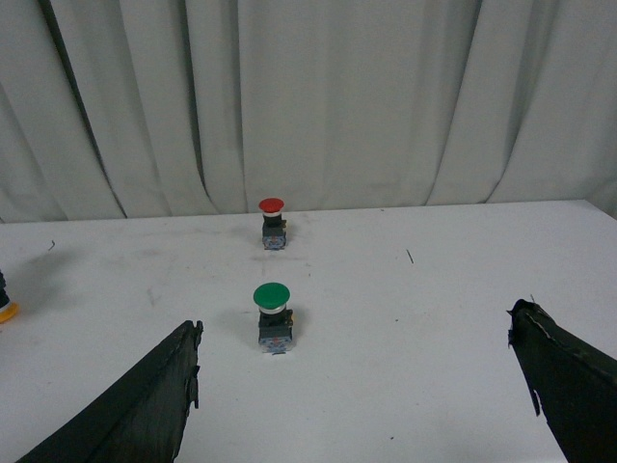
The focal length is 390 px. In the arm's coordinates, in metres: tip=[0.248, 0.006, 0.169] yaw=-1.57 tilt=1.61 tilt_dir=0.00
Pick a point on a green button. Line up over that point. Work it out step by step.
Green button: pixel (271, 296)
Spot straight below the gripper: below the image
Error right in the image ≈ -0.056 m
Error up in the image ≈ 0.260 m
Image right, in the arm's axes = (cos(yaw), sin(yaw)) = (cos(-1.57), sin(-1.57)) = (0.001, -1.000)
Image up, in the arm's axes = (-sin(yaw), cos(yaw)) = (1.000, 0.001)
Move = error right × image right + error up × image up = -0.056 × (0.001, -1.000) + 0.260 × (1.000, 0.001) = (0.260, 0.056) m
New position = tip + move = (0.248, 0.006) + (0.260, 0.056) = (0.508, 0.062) m
Distance to move = √(0.260² + 0.056²) = 0.266 m
Lined up before moving (within 0.02 m)? 0.266 ≥ 0.02, so no
